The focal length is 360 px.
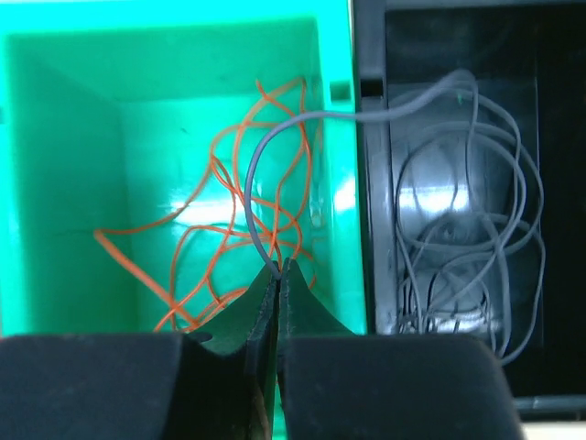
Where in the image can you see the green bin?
(55, 137)

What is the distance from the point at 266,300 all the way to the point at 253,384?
45 millimetres

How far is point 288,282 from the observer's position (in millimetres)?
113

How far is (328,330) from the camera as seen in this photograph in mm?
79

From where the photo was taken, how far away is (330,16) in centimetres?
15.6

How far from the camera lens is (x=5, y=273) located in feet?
0.507

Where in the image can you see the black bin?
(371, 229)

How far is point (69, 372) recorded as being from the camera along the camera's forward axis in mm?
32

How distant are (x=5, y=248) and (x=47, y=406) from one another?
16.2 cm

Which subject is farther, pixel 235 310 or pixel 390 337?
pixel 235 310

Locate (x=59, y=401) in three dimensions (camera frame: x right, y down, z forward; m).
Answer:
(-0.020, 0.015, 0.030)

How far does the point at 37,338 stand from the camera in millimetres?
34

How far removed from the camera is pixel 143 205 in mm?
236

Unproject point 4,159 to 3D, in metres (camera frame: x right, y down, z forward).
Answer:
(-0.125, -0.027, 0.154)

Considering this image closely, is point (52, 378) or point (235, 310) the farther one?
point (235, 310)

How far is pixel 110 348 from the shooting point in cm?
3.3

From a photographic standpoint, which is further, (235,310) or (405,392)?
(235,310)
